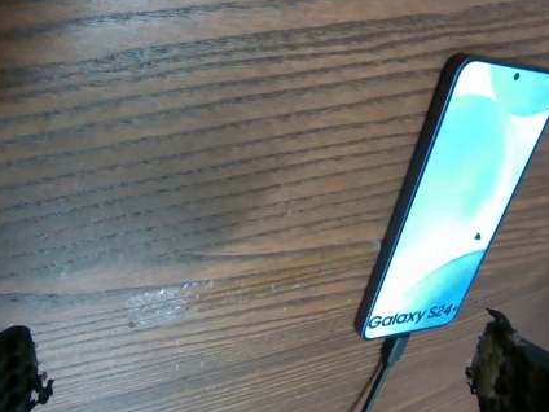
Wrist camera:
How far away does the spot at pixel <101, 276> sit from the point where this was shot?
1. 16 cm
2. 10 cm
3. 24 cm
1
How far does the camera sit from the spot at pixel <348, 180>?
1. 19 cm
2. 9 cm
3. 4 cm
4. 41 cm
1
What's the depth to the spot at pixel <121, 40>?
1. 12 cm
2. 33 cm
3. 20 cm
1
